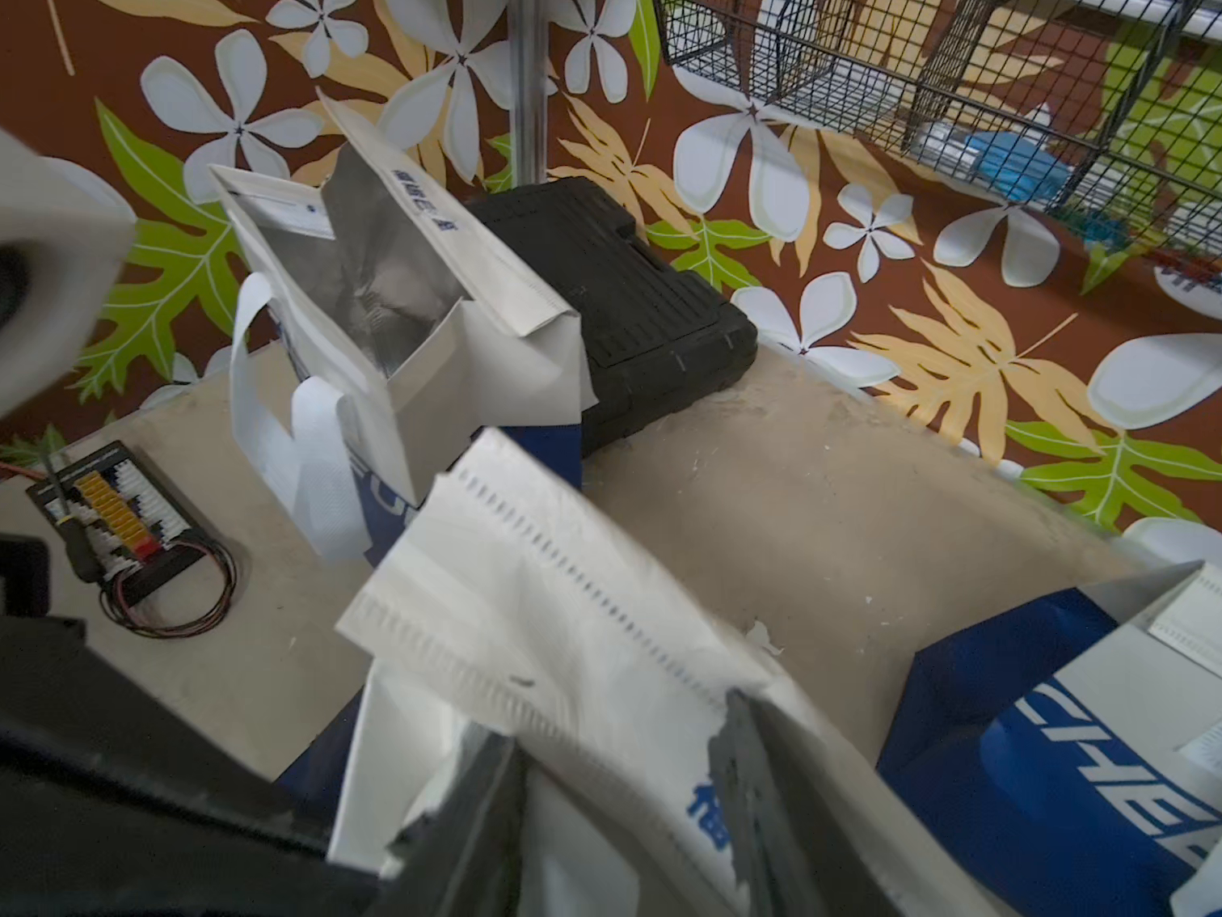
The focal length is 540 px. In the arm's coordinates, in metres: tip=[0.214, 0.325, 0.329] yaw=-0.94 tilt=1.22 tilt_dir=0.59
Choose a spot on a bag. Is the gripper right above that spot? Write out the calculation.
Bag: pixel (1190, 777)
Spot straight below the gripper: (632, 741)
Offset right in the image ≈ 0.260 m
Offset up in the image ≈ 0.033 m (measured in the arm's xy plane; from this camera angle, the point appears below the landing spot)
Image right, in the arm's axes = (cos(yaw), sin(yaw)) = (cos(-0.94), sin(-0.94)) = (0.590, -0.808)
Image up, in the arm's axes = (-sin(yaw), cos(yaw)) = (0.808, 0.590)
Move = offset right × image right + offset up × image up = 0.260 × (0.590, -0.808) + 0.033 × (0.808, 0.590) = (0.180, -0.191) m
Goal = tip + move = (0.214, 0.325) + (0.180, -0.191) = (0.394, 0.134) m
Distance to move = √(0.180² + (-0.191)²) = 0.262 m
Lined up (within 0.02 m)? 0.262 ≥ 0.02, so no
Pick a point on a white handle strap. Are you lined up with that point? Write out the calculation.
White handle strap: pixel (301, 466)
Spot straight below the gripper: (632, 741)
Offset right in the image ≈ -0.148 m
Offset up in the image ≈ 0.139 m
Image right, in the arm's axes = (cos(yaw), sin(yaw)) = (cos(-0.94), sin(-0.94)) = (0.590, -0.808)
Image up, in the arm's axes = (-sin(yaw), cos(yaw)) = (0.808, 0.590)
Move = offset right × image right + offset up × image up = -0.148 × (0.590, -0.808) + 0.139 × (0.808, 0.590) = (0.025, 0.202) m
Goal = tip + move = (0.214, 0.325) + (0.025, 0.202) = (0.239, 0.527) m
Distance to move = √(0.025² + 0.202²) = 0.204 m
Lined up (within 0.02 m)? 0.204 ≥ 0.02, so no
